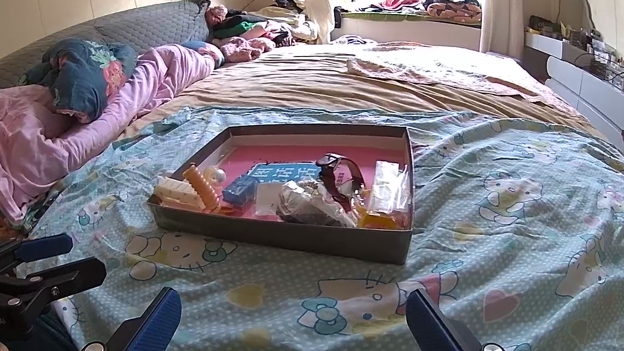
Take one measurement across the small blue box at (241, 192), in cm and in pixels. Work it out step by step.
Actual size ≈ 4.5 cm
Edge pixels: (229, 203), (257, 179)
Size in pixels = √((257 - 229)² + (203 - 179)²) = 37 px
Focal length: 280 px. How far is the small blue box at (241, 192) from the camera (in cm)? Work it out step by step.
Distance from the camera = focal length · actual size / size in pixels = 280 · 4.5 / 37 = 34.1 cm
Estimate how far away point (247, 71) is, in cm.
117.9
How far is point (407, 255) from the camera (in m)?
0.24
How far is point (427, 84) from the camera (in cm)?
66.9
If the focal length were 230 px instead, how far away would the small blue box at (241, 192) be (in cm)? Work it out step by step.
Distance from the camera = focal length · actual size / size in pixels = 230 · 4.5 / 37 = 28.0 cm
